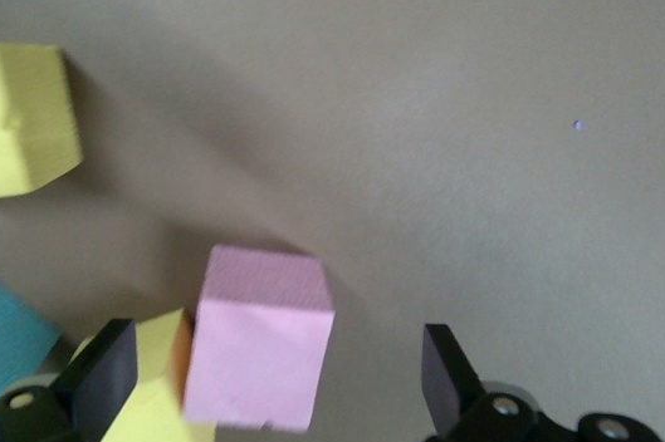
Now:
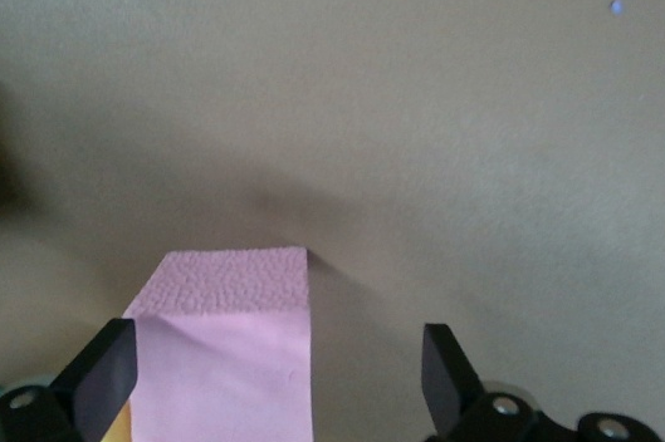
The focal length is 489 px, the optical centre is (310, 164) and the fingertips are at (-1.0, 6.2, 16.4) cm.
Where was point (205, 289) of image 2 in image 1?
[250, 284]
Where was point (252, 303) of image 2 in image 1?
[287, 301]
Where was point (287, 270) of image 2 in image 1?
[310, 278]
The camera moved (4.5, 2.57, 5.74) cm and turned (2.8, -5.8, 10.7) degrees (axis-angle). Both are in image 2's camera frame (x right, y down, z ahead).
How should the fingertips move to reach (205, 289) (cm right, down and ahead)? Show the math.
Same point in image 1: (250, 284)
Lens distortion: small
Without the rotation = (250, 284) rotated by (-2.8, 5.8, -10.7) degrees = (325, 313)
Shift in x = 325 − 205 = 120 px
Pixels from centre = 325 − 310 = 15 px
Depth = (focal length × move right − pixels from centre × move ahead) / shift = (489 × 4.5 − 15 × 5.74) / 120 = (2200.5 − 86.1) / 120 = 2114.4 / 120 = 17.6 cm
Right of the camera = (x − centre x) × depth / focal length = (205 − 310) × 17.6 / 489 = -3.8 cm
Down from the camera = (y − centre y) × depth / focal length = (289 − 164) × 17.6 / 489 = 4.5 cm
Offset = (right, down, depth) − fingertips = (-3.8, 4.5, 17.6) − (-1.0, 6.2, 16.4) = (-2.8, -1.7, 1.2) cm
Would the fingertips close on that exact spot? maybe
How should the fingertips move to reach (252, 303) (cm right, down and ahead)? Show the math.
Same point in image 1: (287, 301)
Lens distortion: small
Without the rotation = (287, 301) rotated by (-2.8, 5.8, -10.7) degrees = (365, 325)
Shift in x = 365 − 252 = 113 px
Pixels from centre = 365 − 310 = 55 px
Depth = (focal length × move right − pixels from centre × move ahead) / shift = (489 × 4.5 − 55 × 5.74) / 113 = (2200.5 − 315.7) / 113 = 1884.8 / 113 = 16.7 cm
Right of the camera = (x − centre x) × depth / focal length = (252 − 310) × 16.7 / 489 = -2.0 cm
Down from the camera = (y − centre y) × depth / focal length = (303 − 164) × 16.7 / 489 = 4.7 cm
Offset = (right, down, depth) − fingertips = (-2.0, 4.7, 16.7) − (-1.0, 6.2, 16.4) = (-1.0, -1.5, 0.3) cm
Would the fingertips close on that exact spot? maybe
